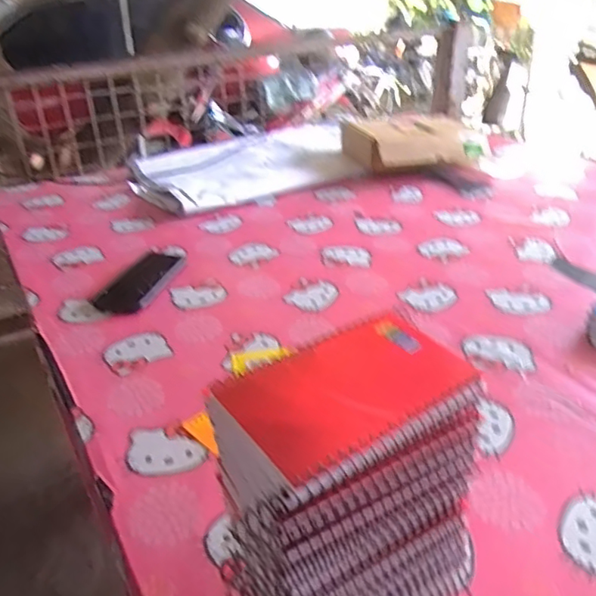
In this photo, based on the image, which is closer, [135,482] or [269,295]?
[135,482]

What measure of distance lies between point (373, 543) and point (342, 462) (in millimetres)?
80

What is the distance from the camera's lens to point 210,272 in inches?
34.96

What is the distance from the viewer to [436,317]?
0.775 meters

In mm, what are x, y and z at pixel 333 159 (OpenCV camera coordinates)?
(86, -336, 1386)

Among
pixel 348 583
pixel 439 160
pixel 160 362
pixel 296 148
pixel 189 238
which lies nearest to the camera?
pixel 348 583

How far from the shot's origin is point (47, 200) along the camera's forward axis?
4.013 ft

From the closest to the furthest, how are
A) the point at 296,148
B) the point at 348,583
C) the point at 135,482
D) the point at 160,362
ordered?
the point at 348,583 < the point at 135,482 < the point at 160,362 < the point at 296,148

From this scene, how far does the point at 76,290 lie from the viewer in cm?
91.4

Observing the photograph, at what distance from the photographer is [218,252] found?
956mm

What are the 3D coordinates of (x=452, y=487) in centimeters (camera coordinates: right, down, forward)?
(9.2, 11.3, 34.0)

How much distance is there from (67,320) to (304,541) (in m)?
0.629

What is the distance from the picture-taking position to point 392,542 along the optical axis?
1.082 feet

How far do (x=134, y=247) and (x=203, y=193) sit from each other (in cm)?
19.6

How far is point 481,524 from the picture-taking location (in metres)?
0.484

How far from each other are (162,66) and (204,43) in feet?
4.392

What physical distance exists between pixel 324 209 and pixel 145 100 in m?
0.635

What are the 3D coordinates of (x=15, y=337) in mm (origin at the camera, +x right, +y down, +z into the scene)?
(-730, 102, 1497)

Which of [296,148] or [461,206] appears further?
[296,148]

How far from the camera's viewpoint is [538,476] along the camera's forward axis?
0.531 metres

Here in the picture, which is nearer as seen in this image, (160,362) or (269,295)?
(160,362)

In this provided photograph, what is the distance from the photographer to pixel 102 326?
77.6 cm

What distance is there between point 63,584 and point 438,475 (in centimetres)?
135.8
